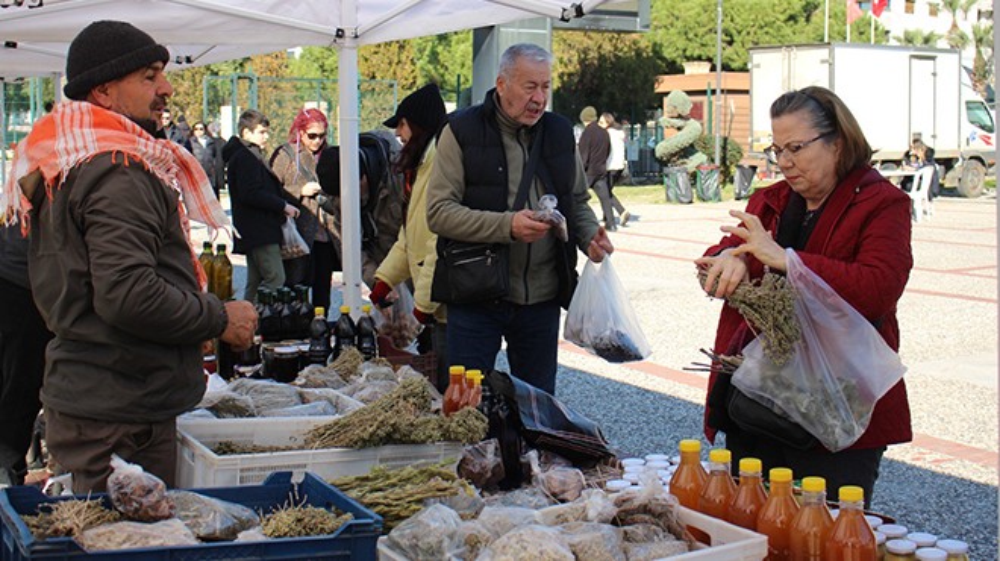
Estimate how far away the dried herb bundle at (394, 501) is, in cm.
310.0
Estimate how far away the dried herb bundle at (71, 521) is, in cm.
260.4
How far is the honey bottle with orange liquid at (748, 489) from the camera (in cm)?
296.5
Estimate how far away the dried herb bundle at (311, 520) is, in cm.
265.6
